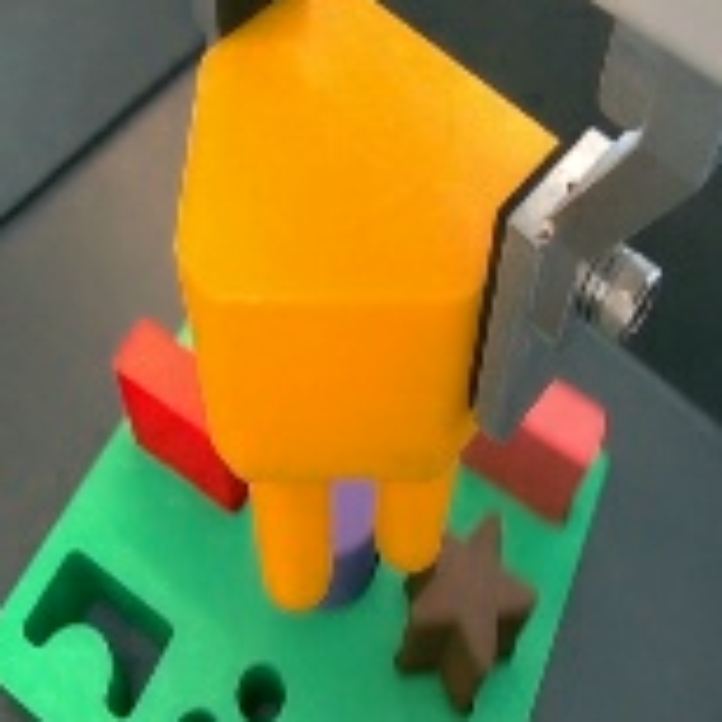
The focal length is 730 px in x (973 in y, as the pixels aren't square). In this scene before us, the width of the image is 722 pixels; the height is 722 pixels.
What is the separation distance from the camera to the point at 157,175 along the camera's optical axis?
1.711ft

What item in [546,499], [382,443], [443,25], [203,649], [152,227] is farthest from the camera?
[152,227]

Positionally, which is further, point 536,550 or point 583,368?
point 583,368

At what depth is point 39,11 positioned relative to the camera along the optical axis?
0.505 m

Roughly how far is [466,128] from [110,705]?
0.279 meters

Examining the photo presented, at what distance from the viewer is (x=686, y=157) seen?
3.66 inches

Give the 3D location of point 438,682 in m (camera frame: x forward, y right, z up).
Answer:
(0.332, 0.035, -0.111)

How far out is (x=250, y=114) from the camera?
131 mm

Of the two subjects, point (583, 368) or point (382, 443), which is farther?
point (583, 368)

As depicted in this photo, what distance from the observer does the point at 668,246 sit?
429 millimetres

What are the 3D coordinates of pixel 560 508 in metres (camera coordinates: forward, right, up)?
(0.359, 0.098, -0.055)

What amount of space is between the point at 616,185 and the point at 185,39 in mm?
528

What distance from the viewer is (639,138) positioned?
0.097 metres

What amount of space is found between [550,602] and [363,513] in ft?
0.349

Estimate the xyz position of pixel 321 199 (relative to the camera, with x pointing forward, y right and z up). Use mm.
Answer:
(120, -7, 20)

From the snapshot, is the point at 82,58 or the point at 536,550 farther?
the point at 82,58

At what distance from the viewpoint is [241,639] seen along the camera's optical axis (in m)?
0.334

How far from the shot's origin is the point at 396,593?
1.145 ft

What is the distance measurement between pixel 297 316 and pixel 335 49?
0.048 metres

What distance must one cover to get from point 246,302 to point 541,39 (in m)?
0.363

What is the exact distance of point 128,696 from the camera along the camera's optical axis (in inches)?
13.92

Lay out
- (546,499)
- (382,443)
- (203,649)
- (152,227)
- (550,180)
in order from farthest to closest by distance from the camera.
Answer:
(152,227), (546,499), (203,649), (382,443), (550,180)

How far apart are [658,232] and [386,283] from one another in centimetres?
36.3
